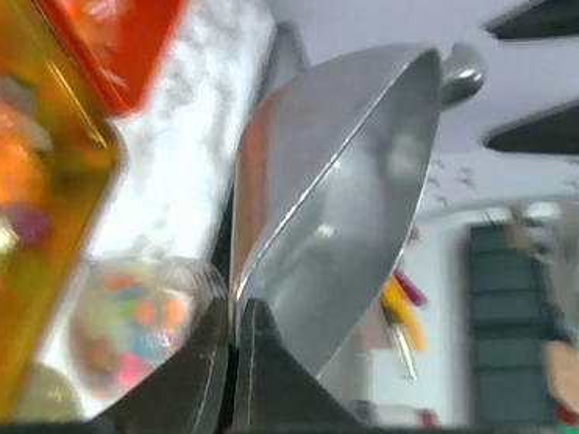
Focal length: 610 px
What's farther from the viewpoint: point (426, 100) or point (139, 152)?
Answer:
point (139, 152)
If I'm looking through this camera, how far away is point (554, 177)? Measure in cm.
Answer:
55.2 centimeters
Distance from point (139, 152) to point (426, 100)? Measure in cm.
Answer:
26.6 centimeters
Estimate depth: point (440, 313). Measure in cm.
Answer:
283.0 centimeters
